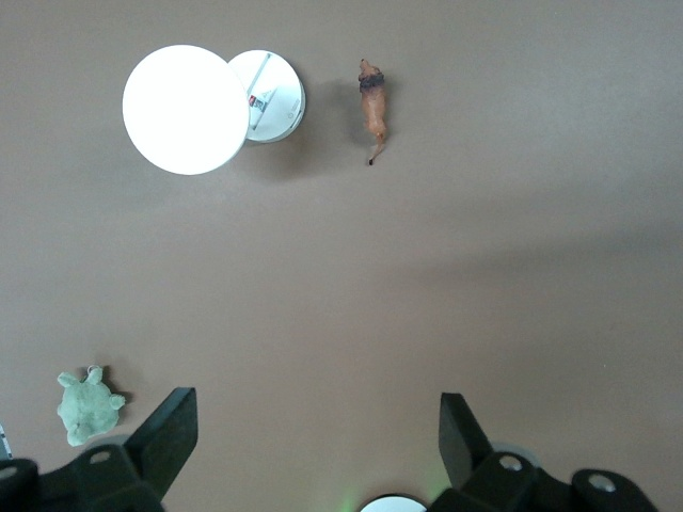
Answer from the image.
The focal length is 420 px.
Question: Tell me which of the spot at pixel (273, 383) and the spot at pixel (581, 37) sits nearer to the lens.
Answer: spot at pixel (581, 37)

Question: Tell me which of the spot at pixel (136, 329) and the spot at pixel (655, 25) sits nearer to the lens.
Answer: spot at pixel (655, 25)

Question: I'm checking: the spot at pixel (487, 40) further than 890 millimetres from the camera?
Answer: No.

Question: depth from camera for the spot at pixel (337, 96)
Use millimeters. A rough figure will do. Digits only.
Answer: 589

